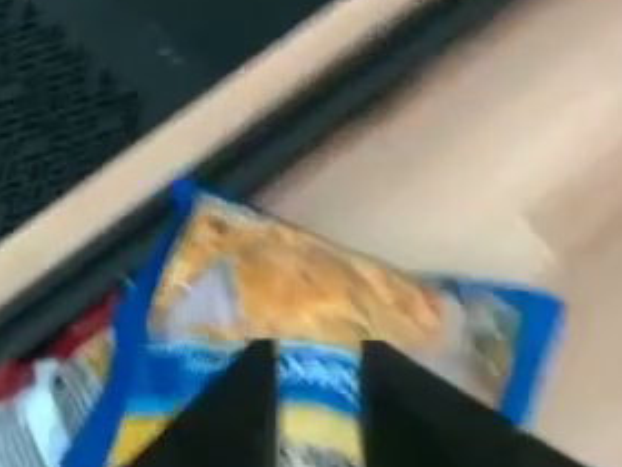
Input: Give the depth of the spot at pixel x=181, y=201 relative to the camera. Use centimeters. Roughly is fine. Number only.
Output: 27
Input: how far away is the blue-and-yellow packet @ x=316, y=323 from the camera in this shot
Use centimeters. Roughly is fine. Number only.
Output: 24
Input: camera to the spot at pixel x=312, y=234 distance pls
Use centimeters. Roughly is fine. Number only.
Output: 27
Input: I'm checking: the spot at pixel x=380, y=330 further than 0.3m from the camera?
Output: no
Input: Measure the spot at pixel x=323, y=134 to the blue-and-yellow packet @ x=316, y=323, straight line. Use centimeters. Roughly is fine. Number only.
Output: 9
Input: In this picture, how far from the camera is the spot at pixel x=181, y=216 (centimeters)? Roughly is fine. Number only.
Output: 27
